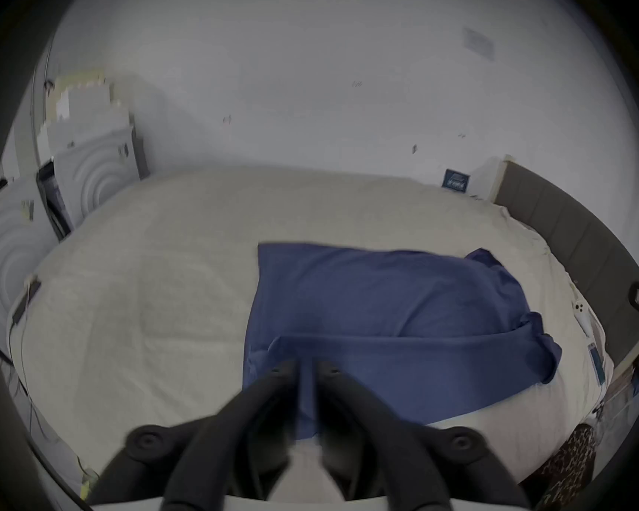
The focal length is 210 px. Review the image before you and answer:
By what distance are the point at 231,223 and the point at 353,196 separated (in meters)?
0.408

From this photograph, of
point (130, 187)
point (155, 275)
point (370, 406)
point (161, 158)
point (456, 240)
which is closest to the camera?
point (370, 406)

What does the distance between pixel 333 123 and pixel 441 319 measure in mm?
974

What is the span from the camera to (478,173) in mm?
985

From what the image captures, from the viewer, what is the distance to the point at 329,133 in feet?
3.092

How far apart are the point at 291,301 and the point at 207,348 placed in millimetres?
142

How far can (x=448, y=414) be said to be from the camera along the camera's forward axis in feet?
0.609

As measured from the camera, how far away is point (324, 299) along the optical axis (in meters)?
0.326

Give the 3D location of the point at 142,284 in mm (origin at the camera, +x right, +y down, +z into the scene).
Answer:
(-329, 51, 299)

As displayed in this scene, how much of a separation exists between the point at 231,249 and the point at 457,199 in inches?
39.10

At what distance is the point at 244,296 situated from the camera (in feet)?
1.035

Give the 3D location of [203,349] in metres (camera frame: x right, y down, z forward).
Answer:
(-0.153, 0.125, 0.233)

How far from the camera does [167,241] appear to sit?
40.8 centimetres

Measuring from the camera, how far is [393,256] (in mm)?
417

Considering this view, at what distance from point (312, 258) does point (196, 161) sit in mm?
1085

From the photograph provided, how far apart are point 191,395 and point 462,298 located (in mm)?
465

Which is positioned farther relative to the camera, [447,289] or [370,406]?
[447,289]

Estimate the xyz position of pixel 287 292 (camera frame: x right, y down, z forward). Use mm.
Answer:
(-51, 59, 328)

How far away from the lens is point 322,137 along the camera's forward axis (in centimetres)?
95.6

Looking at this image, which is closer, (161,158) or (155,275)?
(155,275)

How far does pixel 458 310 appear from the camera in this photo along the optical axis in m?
0.325

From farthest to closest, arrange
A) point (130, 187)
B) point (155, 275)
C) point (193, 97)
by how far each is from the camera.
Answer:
point (193, 97)
point (130, 187)
point (155, 275)

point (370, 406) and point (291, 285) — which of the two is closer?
point (370, 406)
